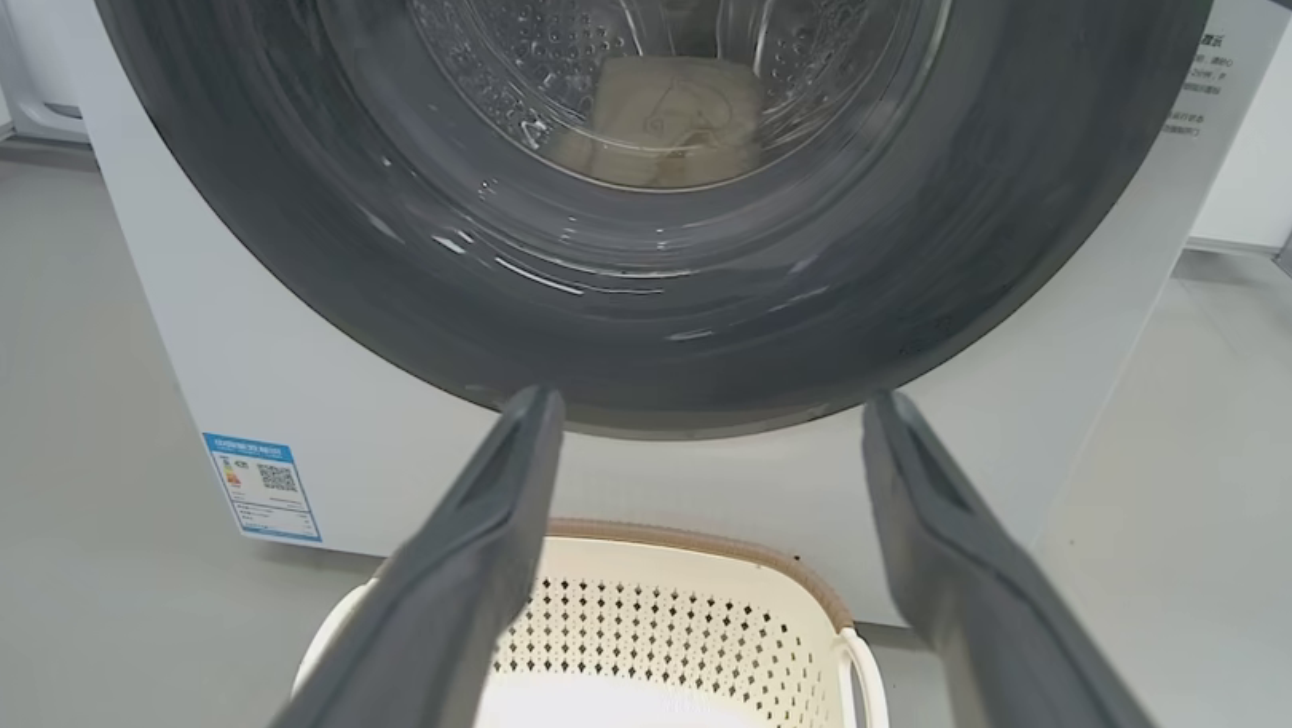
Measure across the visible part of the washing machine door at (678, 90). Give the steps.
Physical size ≈ 44.6 cm
Edge pixels: (136, 90), (1179, 90)
Size in pixels = 1179 - 136 = 1043 px
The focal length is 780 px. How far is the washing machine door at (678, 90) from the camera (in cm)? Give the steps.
Distance = focal length * physical size / size in pixels = 780 * 44.6 / 1043 = 33.4 cm
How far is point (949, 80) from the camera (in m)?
0.350
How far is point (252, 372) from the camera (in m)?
0.504
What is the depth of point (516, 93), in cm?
45.5
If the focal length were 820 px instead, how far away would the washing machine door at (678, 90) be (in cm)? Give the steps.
Distance = focal length * physical size / size in pixels = 820 * 44.6 / 1043 = 35.1 cm
